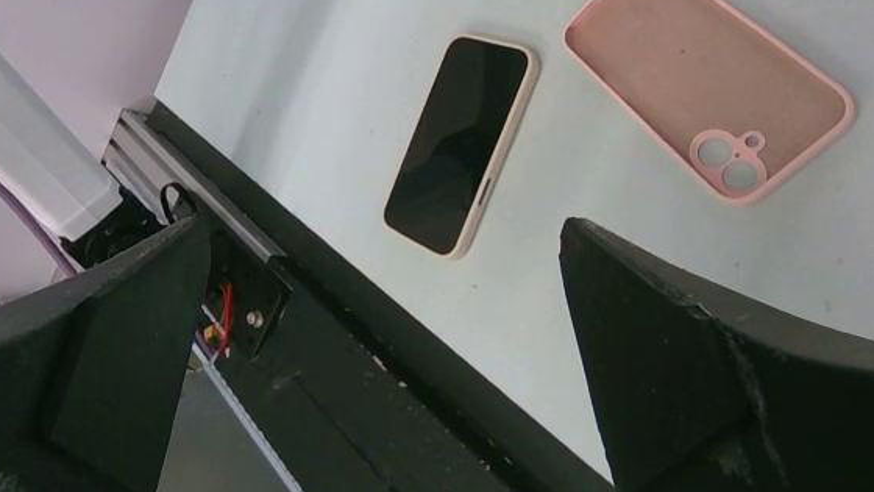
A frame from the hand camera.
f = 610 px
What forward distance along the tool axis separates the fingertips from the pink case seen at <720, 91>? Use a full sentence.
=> Ignoring sideways offset, the pink case seen at <720, 91> is ahead of the fingertips along the approach axis by 14.9 centimetres.
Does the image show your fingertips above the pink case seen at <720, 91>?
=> No.
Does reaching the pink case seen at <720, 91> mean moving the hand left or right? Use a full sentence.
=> In the photo, the pink case seen at <720, 91> is found to the right of the gripper.
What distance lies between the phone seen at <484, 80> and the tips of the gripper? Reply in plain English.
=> Straight-line range from the fingertips to the phone seen at <484, 80>: 27.9 centimetres.
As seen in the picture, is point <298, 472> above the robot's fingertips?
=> No.
